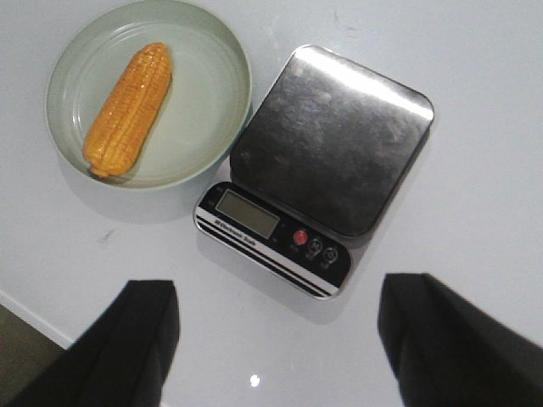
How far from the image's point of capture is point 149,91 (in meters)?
0.38

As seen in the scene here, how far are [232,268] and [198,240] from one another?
0.135 feet

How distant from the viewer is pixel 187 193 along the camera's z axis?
1.282 ft

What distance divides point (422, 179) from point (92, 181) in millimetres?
308

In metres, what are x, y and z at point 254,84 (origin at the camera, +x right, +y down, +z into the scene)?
(-0.014, -0.108, 0.411)

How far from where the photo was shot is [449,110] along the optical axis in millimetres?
391

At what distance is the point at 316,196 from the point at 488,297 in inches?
6.48

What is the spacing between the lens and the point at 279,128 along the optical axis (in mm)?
360

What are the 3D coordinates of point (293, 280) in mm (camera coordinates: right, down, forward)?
(20, 71, 342)

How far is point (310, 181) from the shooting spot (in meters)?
0.35

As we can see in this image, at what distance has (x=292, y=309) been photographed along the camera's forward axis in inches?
14.11

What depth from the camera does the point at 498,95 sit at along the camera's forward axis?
391mm

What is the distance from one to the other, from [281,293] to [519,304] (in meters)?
0.20

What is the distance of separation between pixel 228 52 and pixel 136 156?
0.441ft

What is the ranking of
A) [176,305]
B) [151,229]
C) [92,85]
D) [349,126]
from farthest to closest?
[92,85], [151,229], [349,126], [176,305]

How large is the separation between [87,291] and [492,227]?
1.178 feet

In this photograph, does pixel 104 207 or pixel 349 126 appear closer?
pixel 349 126

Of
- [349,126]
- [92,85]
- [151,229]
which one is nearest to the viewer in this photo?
[349,126]

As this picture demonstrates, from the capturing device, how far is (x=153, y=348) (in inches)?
3.43

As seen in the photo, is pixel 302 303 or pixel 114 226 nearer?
pixel 302 303

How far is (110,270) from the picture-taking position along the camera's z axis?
37.9 centimetres

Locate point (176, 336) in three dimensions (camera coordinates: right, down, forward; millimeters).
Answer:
(-24, 37, 108)

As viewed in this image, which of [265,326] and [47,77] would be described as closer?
[265,326]
